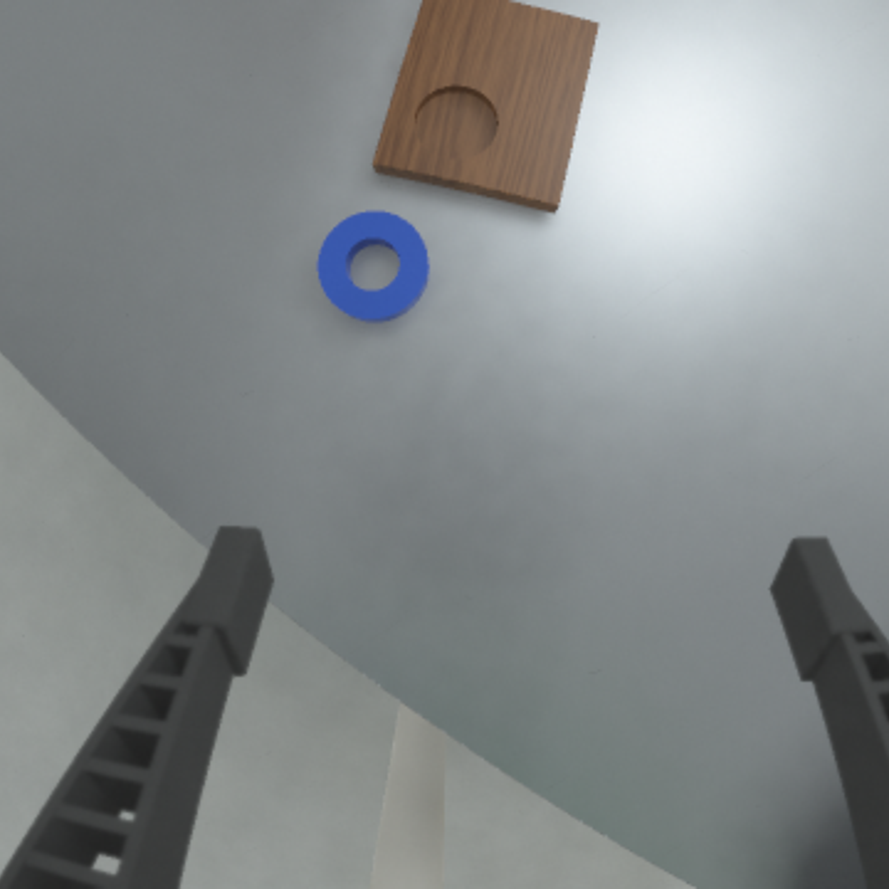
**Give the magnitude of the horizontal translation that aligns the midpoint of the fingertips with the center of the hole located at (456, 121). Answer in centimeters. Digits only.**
20

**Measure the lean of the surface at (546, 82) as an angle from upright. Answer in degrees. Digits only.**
90

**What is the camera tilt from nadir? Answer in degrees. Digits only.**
4

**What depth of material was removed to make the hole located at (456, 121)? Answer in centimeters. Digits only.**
1

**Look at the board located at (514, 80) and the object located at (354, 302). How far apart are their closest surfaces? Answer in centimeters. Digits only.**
3

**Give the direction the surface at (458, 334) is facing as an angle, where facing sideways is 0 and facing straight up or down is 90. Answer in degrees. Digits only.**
90

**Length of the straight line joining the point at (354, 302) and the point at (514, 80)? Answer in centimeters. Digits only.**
17

